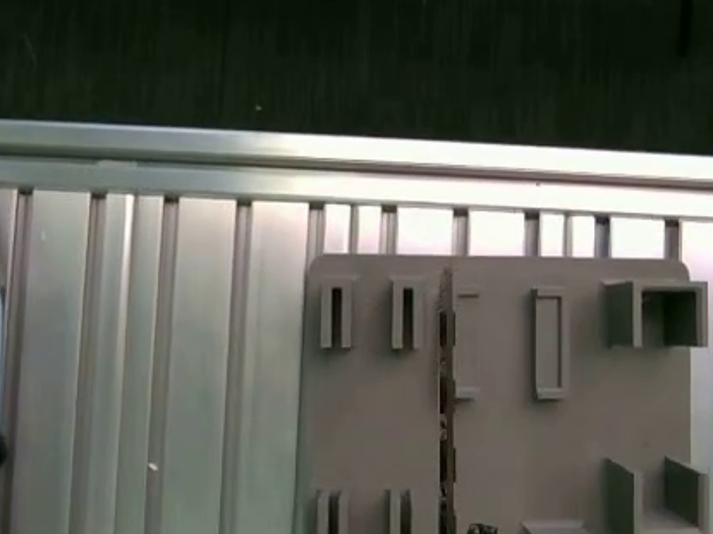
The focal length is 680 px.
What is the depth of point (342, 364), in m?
0.36
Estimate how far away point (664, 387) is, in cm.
36.9
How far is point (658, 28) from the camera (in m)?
1.21
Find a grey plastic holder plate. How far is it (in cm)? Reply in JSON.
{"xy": [571, 345], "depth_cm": 36.7}
